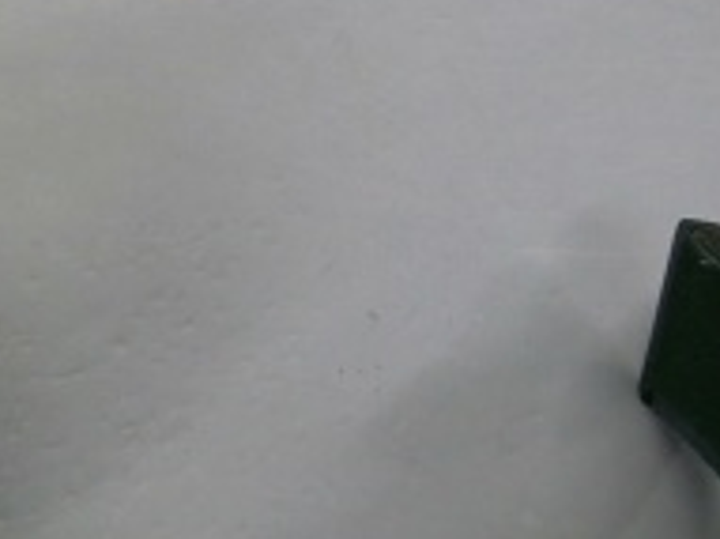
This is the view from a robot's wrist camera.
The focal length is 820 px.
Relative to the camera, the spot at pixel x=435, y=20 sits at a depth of 12.7cm.
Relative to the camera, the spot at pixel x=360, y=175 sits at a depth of 11.3cm.
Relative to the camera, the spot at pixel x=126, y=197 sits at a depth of 10.5cm.
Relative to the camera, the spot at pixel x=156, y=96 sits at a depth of 11.3cm.
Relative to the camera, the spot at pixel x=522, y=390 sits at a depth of 10.4cm.
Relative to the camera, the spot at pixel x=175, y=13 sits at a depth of 12.0cm.
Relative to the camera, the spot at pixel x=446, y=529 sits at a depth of 9.5cm.
